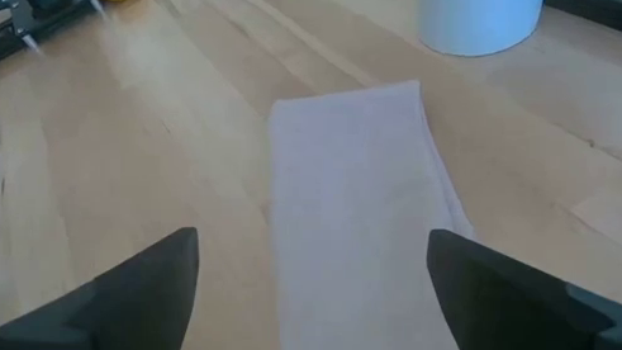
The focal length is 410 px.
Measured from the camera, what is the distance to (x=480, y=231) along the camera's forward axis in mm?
240

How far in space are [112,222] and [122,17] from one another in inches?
13.64

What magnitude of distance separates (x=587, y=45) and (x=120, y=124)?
0.394 metres

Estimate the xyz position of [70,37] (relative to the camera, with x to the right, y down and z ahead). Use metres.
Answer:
(-0.326, -0.186, 0.541)

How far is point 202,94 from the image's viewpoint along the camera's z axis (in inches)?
15.29

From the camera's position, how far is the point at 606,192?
0.238 m

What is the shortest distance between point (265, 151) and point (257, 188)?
0.035 meters

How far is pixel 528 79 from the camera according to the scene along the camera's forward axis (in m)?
0.302

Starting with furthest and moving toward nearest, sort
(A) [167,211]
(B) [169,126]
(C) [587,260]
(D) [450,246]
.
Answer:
(B) [169,126] → (A) [167,211] → (C) [587,260] → (D) [450,246]

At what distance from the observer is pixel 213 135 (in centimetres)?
34.8

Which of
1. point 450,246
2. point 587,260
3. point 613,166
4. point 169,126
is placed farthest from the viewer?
point 169,126

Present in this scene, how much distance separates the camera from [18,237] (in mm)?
329

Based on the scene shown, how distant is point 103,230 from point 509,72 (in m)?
0.328

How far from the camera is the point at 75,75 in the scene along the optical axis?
47.3cm

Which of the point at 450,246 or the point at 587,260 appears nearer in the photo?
the point at 450,246

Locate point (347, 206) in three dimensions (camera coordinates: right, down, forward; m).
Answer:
(0.023, 0.020, 0.264)

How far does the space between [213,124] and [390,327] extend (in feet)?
0.740

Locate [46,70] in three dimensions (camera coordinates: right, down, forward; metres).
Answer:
(-0.333, -0.132, 0.501)

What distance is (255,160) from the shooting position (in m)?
0.317

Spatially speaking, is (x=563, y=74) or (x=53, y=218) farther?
(x=53, y=218)

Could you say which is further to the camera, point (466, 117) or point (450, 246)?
point (466, 117)

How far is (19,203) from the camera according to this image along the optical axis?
356 mm

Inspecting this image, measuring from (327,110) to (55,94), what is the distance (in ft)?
1.128
